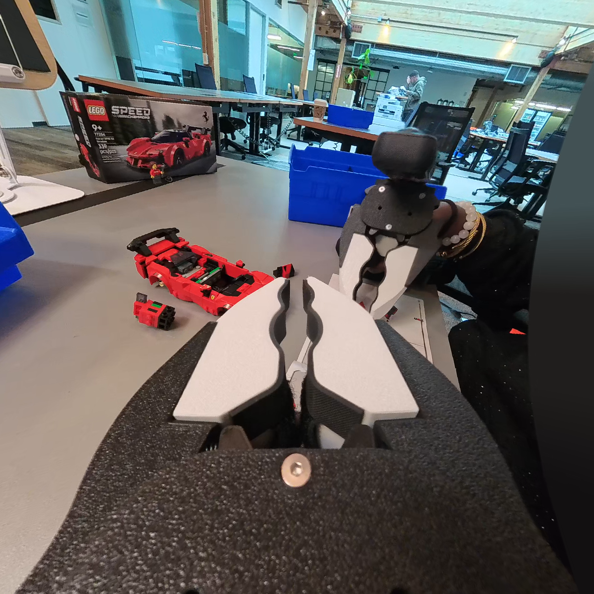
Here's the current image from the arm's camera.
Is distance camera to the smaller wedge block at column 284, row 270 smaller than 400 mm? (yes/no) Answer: yes
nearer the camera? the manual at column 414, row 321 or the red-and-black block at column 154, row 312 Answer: Pretty sure it's the red-and-black block.
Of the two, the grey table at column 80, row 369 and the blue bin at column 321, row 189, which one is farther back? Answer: My answer is the blue bin.
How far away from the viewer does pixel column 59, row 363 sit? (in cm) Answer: About 19.6 cm from the camera.
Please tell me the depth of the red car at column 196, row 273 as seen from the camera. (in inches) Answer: I'd say 11.4 in.
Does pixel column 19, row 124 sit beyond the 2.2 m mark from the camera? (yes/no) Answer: yes
